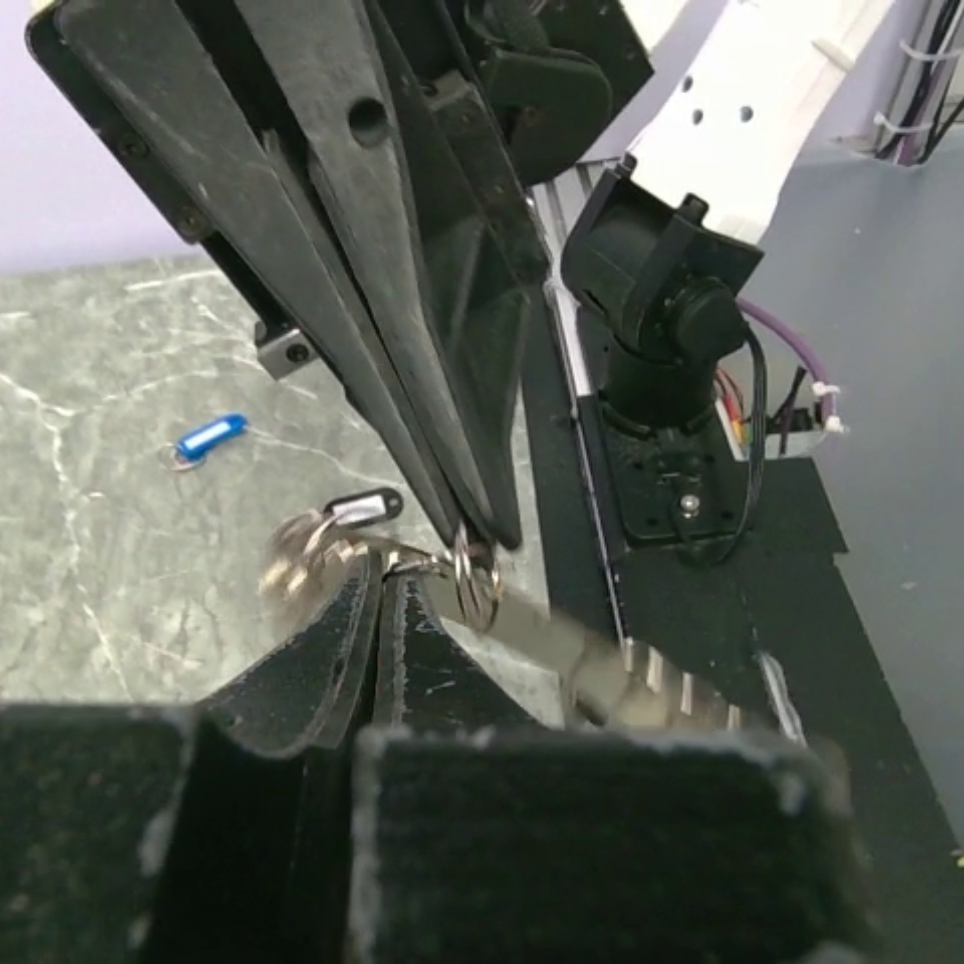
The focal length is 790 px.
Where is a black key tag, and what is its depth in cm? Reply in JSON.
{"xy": [372, 507], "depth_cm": 46.9}
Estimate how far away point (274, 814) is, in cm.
4.7
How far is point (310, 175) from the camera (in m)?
0.14
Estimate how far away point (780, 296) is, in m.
0.54
